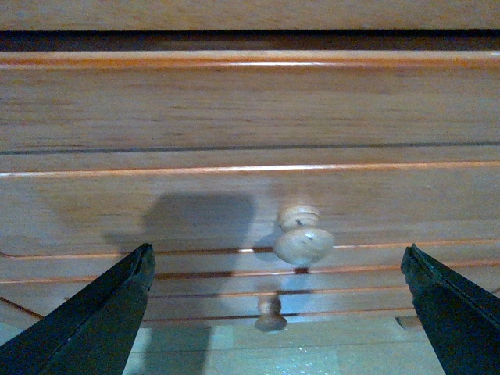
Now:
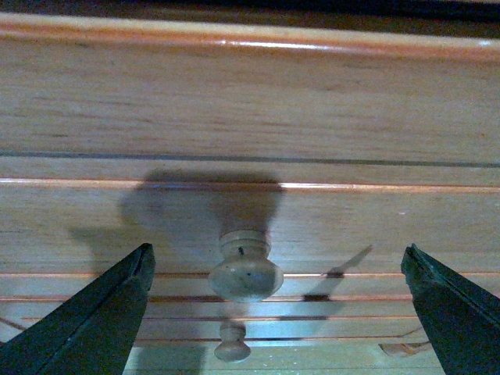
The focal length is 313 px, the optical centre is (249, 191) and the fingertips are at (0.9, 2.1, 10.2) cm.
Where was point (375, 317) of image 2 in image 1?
[401, 287]
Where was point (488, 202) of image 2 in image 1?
[497, 174]
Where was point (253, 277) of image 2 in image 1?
[314, 241]
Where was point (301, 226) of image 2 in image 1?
[347, 200]
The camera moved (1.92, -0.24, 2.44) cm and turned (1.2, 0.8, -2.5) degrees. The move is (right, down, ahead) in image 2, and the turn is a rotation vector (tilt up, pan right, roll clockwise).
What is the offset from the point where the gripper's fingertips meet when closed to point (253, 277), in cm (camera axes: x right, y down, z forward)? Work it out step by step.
Match in image 1: (314, 241)
Lens distortion: small
With the camera's turn undone = (314, 241) rotated by (-1.2, -0.8, 2.5) degrees = (307, 250)
Disparity in x = 307 − 253 = 54 px
Pixels from centre = 307 − 249 = 58 px
Depth = (focal length × move right − pixels from centre × move ahead) / disparity = (313 × 1.92 − 58 × 2.44) / 54 = (600.96 − 141.52) / 54 = 459.44 / 54 = 8.5 cm
Right of the camera = (x − centre x) × depth / focal length = (253 − 249) × 8.5 / 313 = 0.1 cm
Down from the camera = (y − centre y) × depth / focal length = (277 − 191) × 8.5 / 313 = 2.3 cm
Offset = (right, down, depth) − fingertips = (0.1, 2.3, 8.5) − (0.9, 2.1, 10.2) = (-0.8, 0.2, -1.7) cm
Between the fingers? yes
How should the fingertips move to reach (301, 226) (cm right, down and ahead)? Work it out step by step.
Match in image 1: (347, 200)
Lens distortion: small
With the camera's turn undone = (347, 200) rotated by (-1.2, -0.8, 2.5) degrees = (342, 211)
Disparity in x = 342 − 301 = 41 px
Pixels from centre = 342 − 249 = 93 px
Depth = (focal length × move right − pixels from centre × move ahead) / disparity = (313 × 1.92 − 93 × 2.44) / 41 = (600.96 − 226.92) / 41 = 374.04 / 41 = 9.1 cm
Right of the camera = (x − centre x) × depth / focal length = (301 − 249) × 9.1 / 313 = 1.5 cm
Down from the camera = (y − centre y) × depth / focal length = (226 − 191) × 9.1 / 313 = 1.0 cm
Offset = (right, down, depth) − fingertips = (1.5, 1.0, 9.1) − (0.9, 2.1, 10.2) = (0.6, -1.1, -1.1) cm
Between the fingers? maybe
